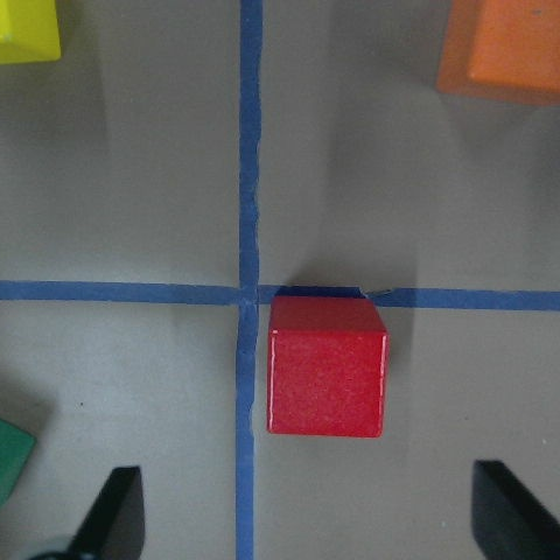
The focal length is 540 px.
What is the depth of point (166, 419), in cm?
28.6
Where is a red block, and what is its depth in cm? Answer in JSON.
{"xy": [327, 362], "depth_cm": 22.2}
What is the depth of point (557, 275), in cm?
25.7
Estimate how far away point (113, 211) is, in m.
0.261
